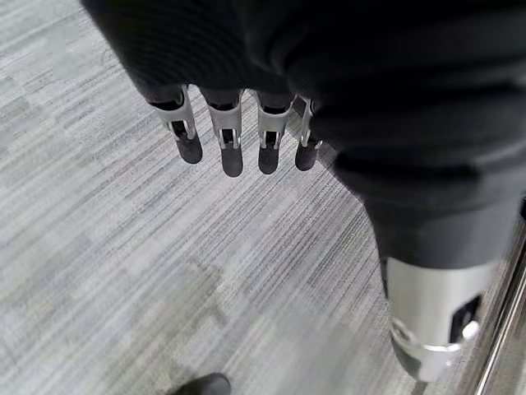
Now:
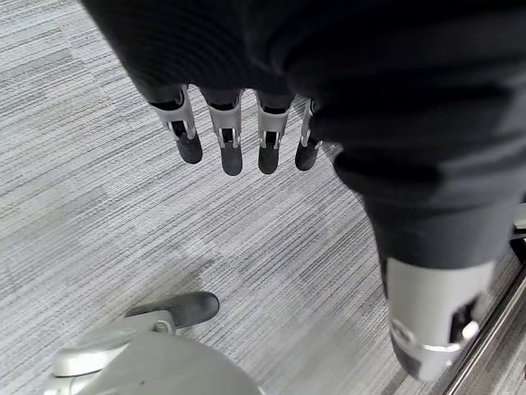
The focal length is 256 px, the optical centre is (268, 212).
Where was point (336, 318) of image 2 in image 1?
[353, 318]
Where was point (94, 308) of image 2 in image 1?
[100, 363]
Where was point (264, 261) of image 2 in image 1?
[267, 275]
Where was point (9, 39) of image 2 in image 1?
out of view
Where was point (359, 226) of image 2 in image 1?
[357, 219]
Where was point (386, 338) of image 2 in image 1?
hidden
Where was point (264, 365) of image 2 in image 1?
[289, 384]
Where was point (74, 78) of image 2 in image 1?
[34, 128]
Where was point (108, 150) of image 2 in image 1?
[83, 194]
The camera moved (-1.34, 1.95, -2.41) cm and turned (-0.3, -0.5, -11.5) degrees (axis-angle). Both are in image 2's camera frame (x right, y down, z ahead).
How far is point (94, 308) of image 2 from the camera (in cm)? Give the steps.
Same point in image 1: (100, 363)
Lens distortion: small
Corrected for the turn = (100, 363) rotated by (0.3, 0.5, 11.5) degrees = (77, 324)
Shift in x = 77 - 94 = -17 px
Pixels from centre = 77 - 268 = -191 px
Depth = (focal length * move right - pixels from centre * move ahead) / shift = (256 * (-1.34) - (-191) * (-2.41)) / (-17) = (-343.04 - 460.31) / (-17) = -803.35 / (-17) = 47.3 cm
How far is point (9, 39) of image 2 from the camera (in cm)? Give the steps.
Same point in image 1: out of view, so can't triangulate
Estimated depth ~ 52.1 cm
